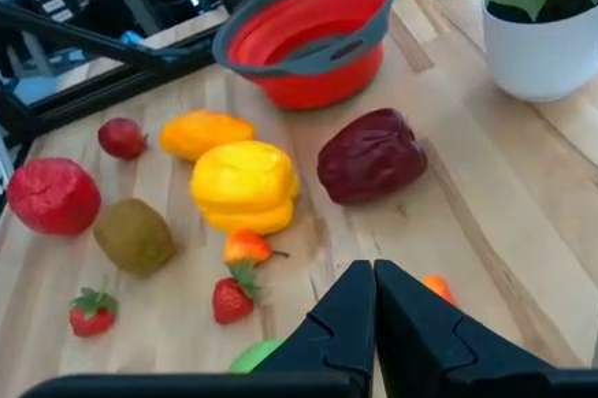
Q: How far off is the yellow pepper at (245,178) from the hand's fingertips, in mm? Answer in JSON.
A: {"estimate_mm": 255}
